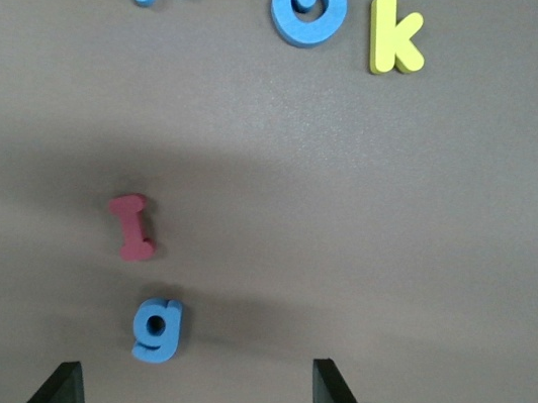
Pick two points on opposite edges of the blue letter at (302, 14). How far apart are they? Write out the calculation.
Real span ≈ 3.3 cm
Edges: (272, 14), (346, 14)
Span in pixels = 346 - 272 = 74 px
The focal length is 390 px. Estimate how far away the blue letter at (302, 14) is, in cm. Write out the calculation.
Depth = focal length × real span / span in pixels = 390 × 3.3 / 74 = 17.4 cm
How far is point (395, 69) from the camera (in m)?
0.18
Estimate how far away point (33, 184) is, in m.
0.19
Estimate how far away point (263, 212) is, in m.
0.19
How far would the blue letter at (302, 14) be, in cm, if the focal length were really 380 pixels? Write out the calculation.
Depth = focal length × real span / span in pixels = 380 × 3.3 / 74 = 16.9 cm
